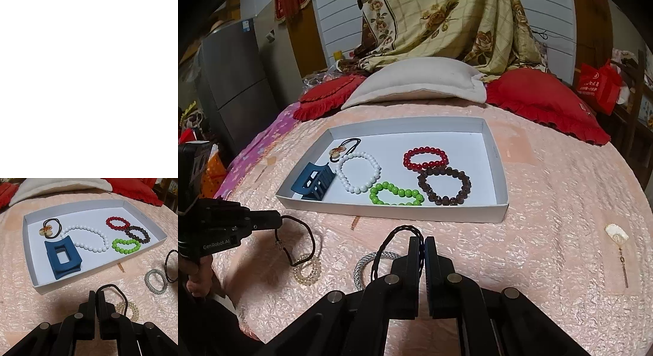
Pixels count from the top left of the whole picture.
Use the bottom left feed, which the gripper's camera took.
Q: What's the distance to the charm seen at x=48, y=230 from the camera position? Tell me briefly.
A: 233 millimeters.
Q: Say which is more distant from the camera: the surface at x=67, y=226 or the small brown stick seen at x=121, y=267. Tell me briefly.
A: Looks like the surface at x=67, y=226.
Q: Taking depth into account, what's the distance between the small brown stick seen at x=121, y=267 and the white tray seen at x=161, y=232? Tell me briefly.
A: ~187 millimeters
Q: Give me the range from the camera to the white tray seen at x=161, y=232. Answer in a sentence.
A: I'd estimate 258 millimeters.
Q: Next: the surface at x=174, y=328 or the surface at x=102, y=323, which is closer to the camera? Tell me briefly.
A: Closer: the surface at x=102, y=323
Q: Find the difference in distance from the camera, the surface at x=123, y=213 versus the surface at x=175, y=277. Tell me briefly.
A: by 119 millimeters
Q: Is the surface at x=96, y=193 set back farther from the camera than the surface at x=172, y=268? Answer yes or no.
A: Yes.
